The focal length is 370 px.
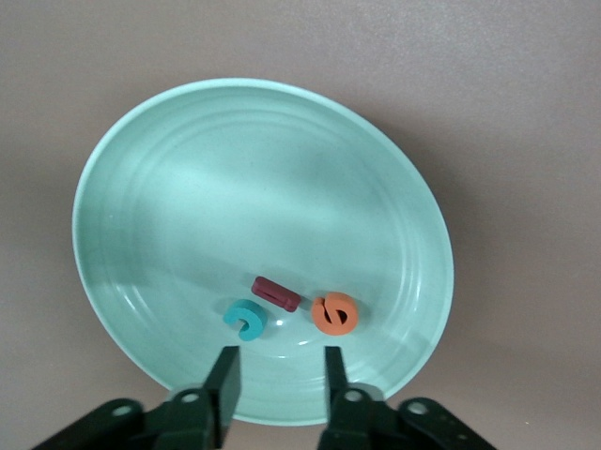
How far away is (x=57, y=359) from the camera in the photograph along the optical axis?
0.274 meters

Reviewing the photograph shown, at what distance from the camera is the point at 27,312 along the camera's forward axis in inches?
10.25

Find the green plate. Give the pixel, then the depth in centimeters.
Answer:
(141, 187), 19.6 centimeters

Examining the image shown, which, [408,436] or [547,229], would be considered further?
[547,229]

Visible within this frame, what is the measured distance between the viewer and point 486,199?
17.8 cm

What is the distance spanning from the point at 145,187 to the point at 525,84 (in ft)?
0.626

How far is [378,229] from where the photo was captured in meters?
0.187

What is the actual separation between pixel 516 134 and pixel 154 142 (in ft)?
0.565

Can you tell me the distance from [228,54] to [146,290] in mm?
143

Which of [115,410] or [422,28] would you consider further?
[422,28]

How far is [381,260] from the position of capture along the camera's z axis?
7.62 inches

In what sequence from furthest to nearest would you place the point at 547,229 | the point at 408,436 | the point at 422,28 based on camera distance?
the point at 547,229 → the point at 422,28 → the point at 408,436

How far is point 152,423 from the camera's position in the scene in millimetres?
110

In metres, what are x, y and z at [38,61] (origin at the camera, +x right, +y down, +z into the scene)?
(-0.139, -0.088, 0.189)

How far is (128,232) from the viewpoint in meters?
0.206

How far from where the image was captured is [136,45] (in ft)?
0.582

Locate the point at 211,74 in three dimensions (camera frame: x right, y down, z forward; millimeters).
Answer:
(-45, -76, 177)

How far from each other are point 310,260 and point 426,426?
113mm
